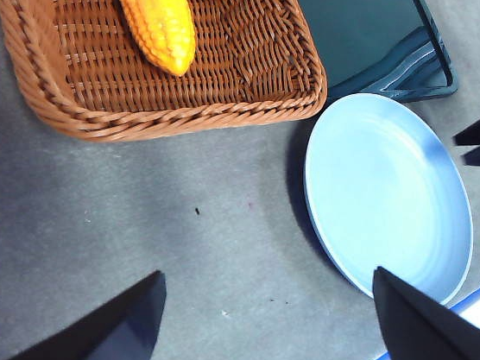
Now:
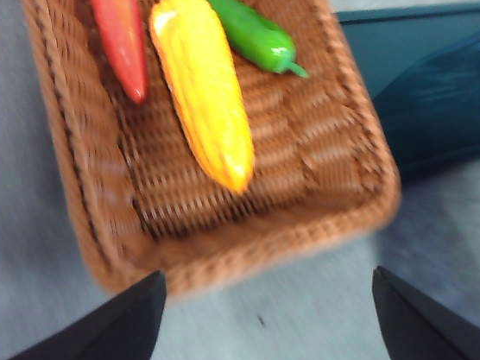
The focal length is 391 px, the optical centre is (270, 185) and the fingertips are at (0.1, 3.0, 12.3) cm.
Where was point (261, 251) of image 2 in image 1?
[204, 118]
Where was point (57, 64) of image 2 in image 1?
out of view
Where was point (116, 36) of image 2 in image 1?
out of view
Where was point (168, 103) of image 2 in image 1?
out of view
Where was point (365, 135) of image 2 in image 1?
[298, 41]
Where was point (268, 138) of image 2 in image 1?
[207, 49]
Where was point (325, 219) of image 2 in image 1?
[265, 104]
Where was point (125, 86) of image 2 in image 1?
out of view
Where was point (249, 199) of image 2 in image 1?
[188, 98]
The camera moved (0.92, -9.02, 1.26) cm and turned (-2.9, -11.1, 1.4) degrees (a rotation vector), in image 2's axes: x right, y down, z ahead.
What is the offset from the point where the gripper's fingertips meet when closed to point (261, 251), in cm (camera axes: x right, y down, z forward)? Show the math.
Same point in image 1: (204, 118)
Lens distortion: small
Corrected for the turn = (204, 118) rotated by (2.9, 11.1, -1.4) degrees = (278, 99)
Disparity in y = 99 - 251 = -152 px
Pixels from centre = 99 - 185 = -86 px
Depth = (focal length · move down - pixels from centre · move ahead) / disparity = (391 · (-9.02) - (-86) · 1.26) / (-152) = (-3526.82 - (-108.36)) / (-152) = -3418.46 / (-152) = 22.5 cm
Right of the camera = (x - centre x) · depth / focal length = (261 - 270) · 22.5 / 391 = -0.5 cm
Down from the camera = (y - centre y) · depth / focal length = (251 - 185) · 22.5 / 391 = 3.8 cm
Offset = (right, down, depth) - fingertips = (-0.5, 3.8, 22.5) - (0.1, 3.0, 12.3) = (-0.6, 0.8, 10.2) cm
Between the fingers? no
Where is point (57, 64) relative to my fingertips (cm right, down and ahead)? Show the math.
Same point in image 1: out of view, so can't triangulate
Estimated depth ≈ 21.7 cm
Right of the camera = (x - centre x) · depth / focal length = (57 - 270) · 21.7 / 391 = -11.8 cm
Down from the camera = (y - centre y) · depth / focal length = (64 - 185) · 21.7 / 391 = -6.7 cm
Offset = (right, down, depth) - fingertips = (-11.8, -6.7, 21.7) - (0.1, 3.0, 12.3) = (-11.9, -9.7, 9.4) cm
Between the fingers? no
